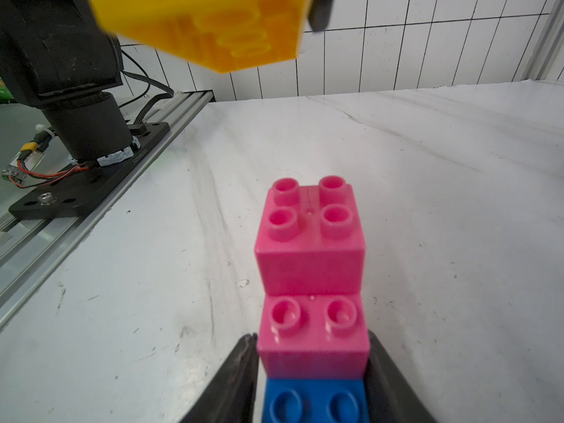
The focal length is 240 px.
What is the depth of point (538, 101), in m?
0.389
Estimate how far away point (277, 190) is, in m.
0.085
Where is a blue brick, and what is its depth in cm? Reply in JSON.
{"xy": [299, 401], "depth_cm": 7.2}
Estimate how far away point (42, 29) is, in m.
0.186
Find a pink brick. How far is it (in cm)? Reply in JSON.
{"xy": [313, 338], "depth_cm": 7.2}
